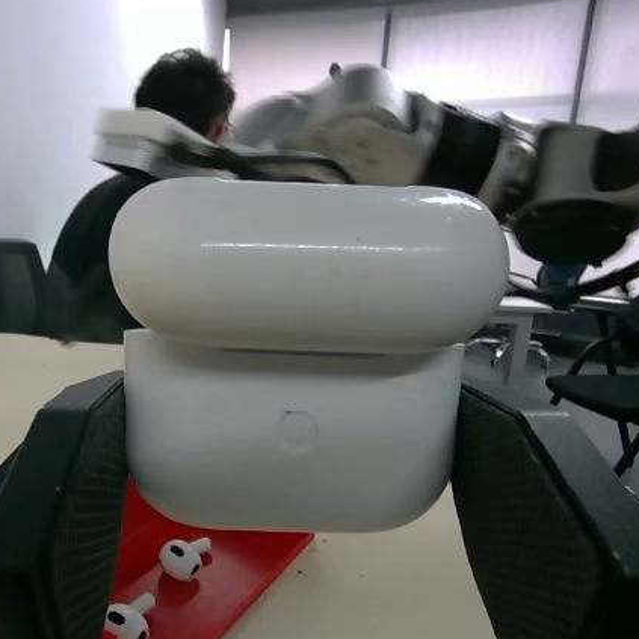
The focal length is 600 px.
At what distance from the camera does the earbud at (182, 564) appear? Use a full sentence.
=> The camera sees the earbud at (182, 564) at a depth of 28.4 centimeters.
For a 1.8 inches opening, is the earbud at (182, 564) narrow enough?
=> Yes
